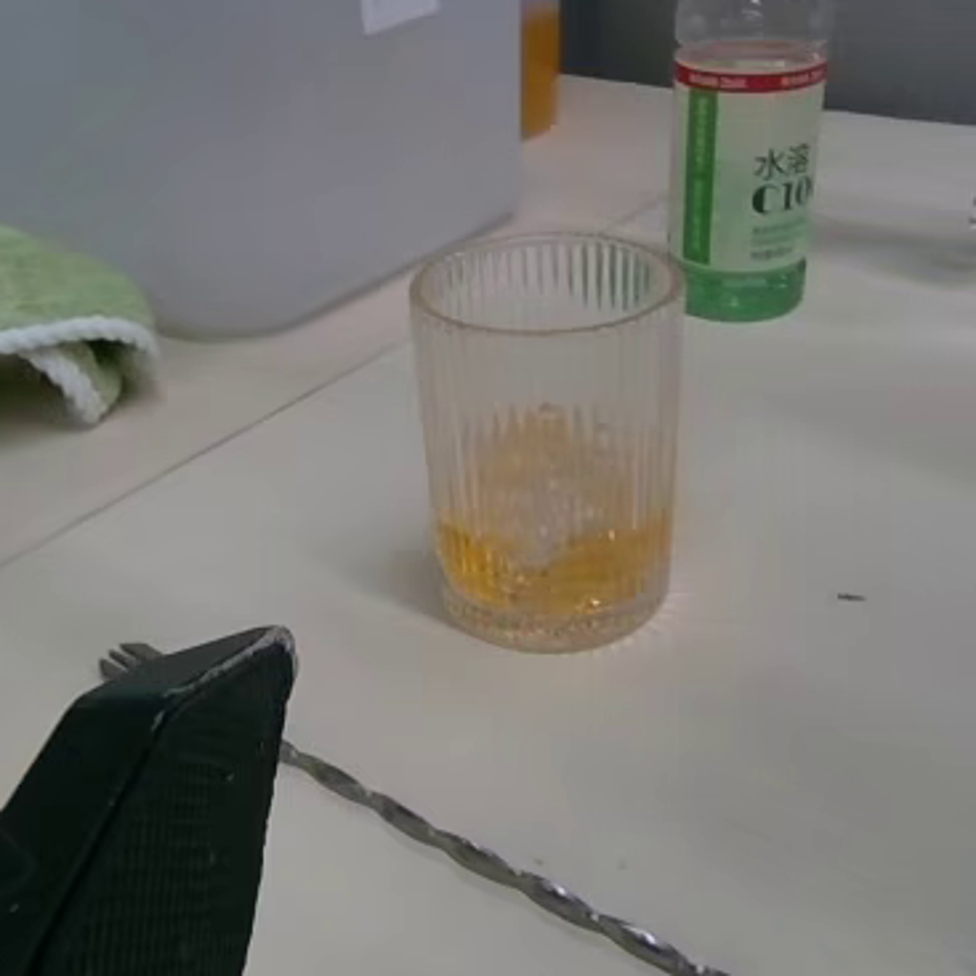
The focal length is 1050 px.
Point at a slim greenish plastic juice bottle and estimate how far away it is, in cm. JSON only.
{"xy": [753, 17], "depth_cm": 39.3}
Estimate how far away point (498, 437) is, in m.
0.26
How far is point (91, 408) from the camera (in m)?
0.39
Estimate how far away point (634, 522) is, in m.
0.27
